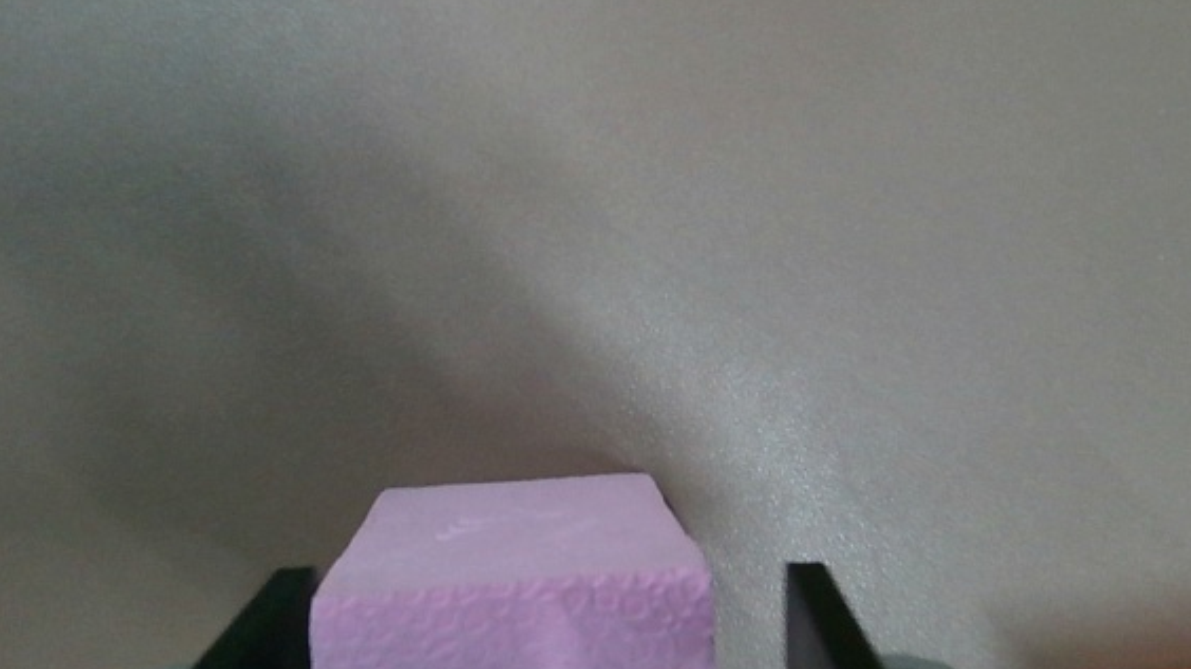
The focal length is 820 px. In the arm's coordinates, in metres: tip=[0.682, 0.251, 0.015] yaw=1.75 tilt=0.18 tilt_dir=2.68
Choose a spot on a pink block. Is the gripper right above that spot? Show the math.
Pink block: at (522, 638)
Where the gripper would land: (555, 579)
Error right in the image ≈ -0.008 m
Error up in the image ≈ 0.008 m (as if seen from straight overhead; perspective puts the point's pixel below the landing spot)
Image right, in the arm's axes = (cos(yaw), sin(yaw)) = (cos(1.75), sin(1.75)) = (-0.178, 0.984)
Image up, in the arm's axes = (-sin(yaw), cos(yaw)) = (-0.984, -0.178)
Move = error right × image right + error up × image up = -0.008 × (-0.178, 0.984) + 0.008 × (-0.984, -0.178) = (-0.006, -0.009) m
Goal = tip + move = (0.682, 0.251) + (-0.006, -0.009) = (0.676, 0.242) m
Distance to move = √((-0.006)² + (-0.009)²) = 0.011 m
Lined up (within 0.02 m)? 0.011 < 0.02, so yes
